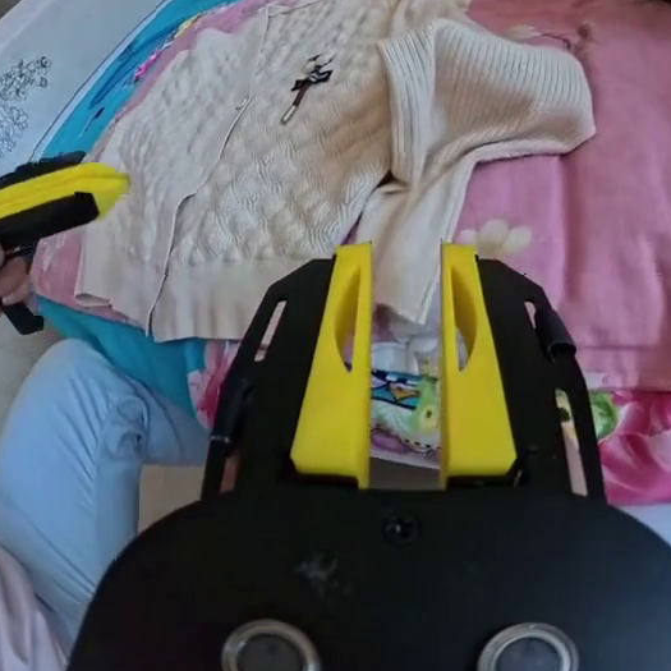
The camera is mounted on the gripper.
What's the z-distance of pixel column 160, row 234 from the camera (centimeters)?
around 37.6 centimeters
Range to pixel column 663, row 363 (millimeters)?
around 150 millimeters
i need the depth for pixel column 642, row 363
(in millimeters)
around 160 millimeters
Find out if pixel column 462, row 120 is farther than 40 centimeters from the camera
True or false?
false
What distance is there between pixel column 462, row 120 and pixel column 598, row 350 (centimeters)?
around 18.5 centimeters
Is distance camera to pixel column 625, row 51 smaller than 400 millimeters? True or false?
true
